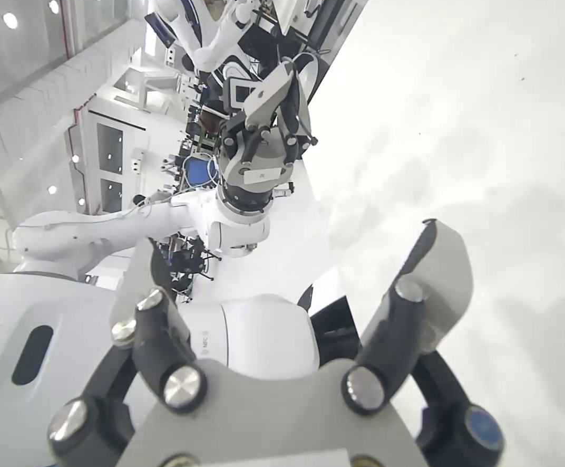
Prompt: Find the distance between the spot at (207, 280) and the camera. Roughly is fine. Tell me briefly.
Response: About 4.3 m from the camera.

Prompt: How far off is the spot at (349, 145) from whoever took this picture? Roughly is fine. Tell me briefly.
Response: Around 0.4 m.

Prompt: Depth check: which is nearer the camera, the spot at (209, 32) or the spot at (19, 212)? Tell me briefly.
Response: The spot at (209, 32), it seems.

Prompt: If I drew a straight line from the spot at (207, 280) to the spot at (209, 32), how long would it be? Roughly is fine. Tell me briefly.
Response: Best guess: 3.7 m.

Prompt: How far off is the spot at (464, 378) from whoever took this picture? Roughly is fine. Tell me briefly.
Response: Estimated at 0.2 m.

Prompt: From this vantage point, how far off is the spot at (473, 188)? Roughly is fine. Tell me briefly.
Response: Somewhere near 0.2 m.

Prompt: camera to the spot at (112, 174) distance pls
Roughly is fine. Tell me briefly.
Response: The camera is 5.1 m from the spot at (112, 174).

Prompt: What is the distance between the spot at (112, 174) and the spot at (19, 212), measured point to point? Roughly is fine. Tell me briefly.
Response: That's roughly 1.7 m.

